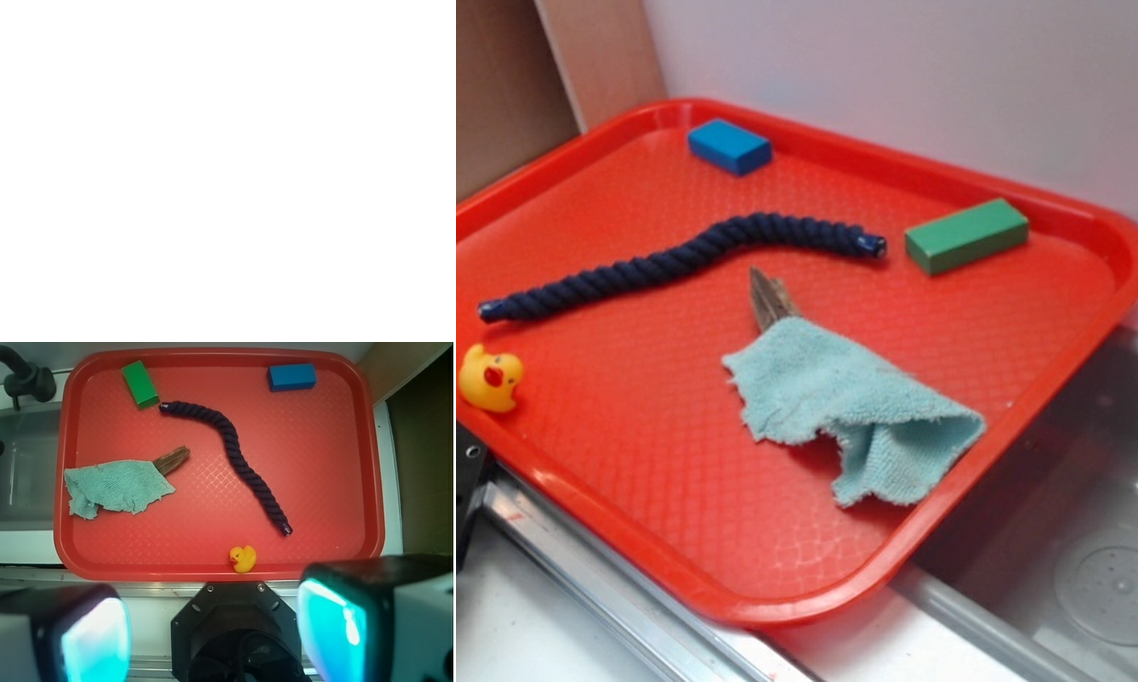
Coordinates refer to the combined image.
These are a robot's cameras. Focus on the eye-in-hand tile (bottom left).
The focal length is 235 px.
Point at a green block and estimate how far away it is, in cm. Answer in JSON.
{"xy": [140, 384], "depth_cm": 30.8}
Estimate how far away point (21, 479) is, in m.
0.315
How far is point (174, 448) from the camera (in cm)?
31.1
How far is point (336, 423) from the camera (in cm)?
31.9
